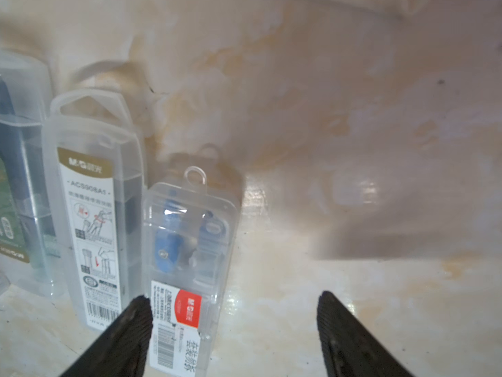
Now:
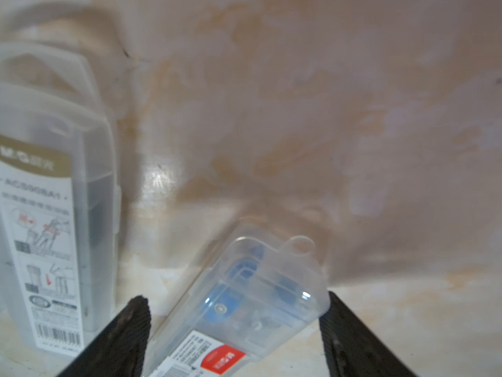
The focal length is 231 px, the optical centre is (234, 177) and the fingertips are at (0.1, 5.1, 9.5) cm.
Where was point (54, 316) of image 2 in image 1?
[100, 295]
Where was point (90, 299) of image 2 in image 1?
[126, 279]
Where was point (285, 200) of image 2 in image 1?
[278, 193]
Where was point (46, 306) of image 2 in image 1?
[95, 286]
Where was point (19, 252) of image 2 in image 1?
[77, 238]
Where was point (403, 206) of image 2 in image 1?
[382, 195]
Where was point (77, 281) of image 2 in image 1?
[117, 262]
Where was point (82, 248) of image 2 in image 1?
[120, 234]
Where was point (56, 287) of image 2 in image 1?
[102, 267]
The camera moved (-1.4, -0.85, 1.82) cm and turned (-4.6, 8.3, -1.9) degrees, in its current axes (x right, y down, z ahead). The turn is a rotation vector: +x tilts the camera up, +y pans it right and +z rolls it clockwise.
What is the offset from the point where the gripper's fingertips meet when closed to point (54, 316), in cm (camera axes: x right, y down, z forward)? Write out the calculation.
Same point in image 1: (100, 295)
Lens distortion: small
Corrected for the turn = (100, 295) rotated by (4.6, -8.3, 1.9) degrees = (53, 278)
Parallax in y = 278 - 316 = -38 px
Pixels from centre = 278 - 177 = 101 px
Depth = (focal length × move down - pixels from centre × move ahead) / parallax = (231 × (-0.85) - 101 × 1.82) / (-38) = (-196.35 - 183.82) / (-38) = -380.17 / (-38) = 10.0 cm
Right of the camera ≈ -7.8 cm
Down from the camera ≈ 5.6 cm
Offset = (right, down, depth) - fingertips = (-7.8, 5.6, 10.0) - (0.1, 5.1, 9.5) = (-7.9, 0.5, 0.5) cm
Between the fingers? no
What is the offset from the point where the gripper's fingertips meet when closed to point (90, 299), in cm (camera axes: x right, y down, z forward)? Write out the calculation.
Same point in image 1: (126, 279)
Lens distortion: small
Corrected for the turn = (126, 279) rotated by (4.6, -8.3, 1.9) degrees = (83, 261)
Parallax in y = 261 - 299 = -38 px
Pixels from centre = 261 - 177 = 84 px
Depth = (focal length × move down - pixels from centre × move ahead) / parallax = (231 × (-0.85) - 84 × 1.82) / (-38) = (-196.35 - 152.88) / (-38) = -349.23 / (-38) = 9.2 cm
Right of the camera ≈ -5.7 cm
Down from the camera ≈ 4.5 cm
Offset = (right, down, depth) - fingertips = (-5.7, 4.5, 9.2) - (0.1, 5.1, 9.5) = (-5.8, -0.6, -0.3) cm
Between the fingers? no
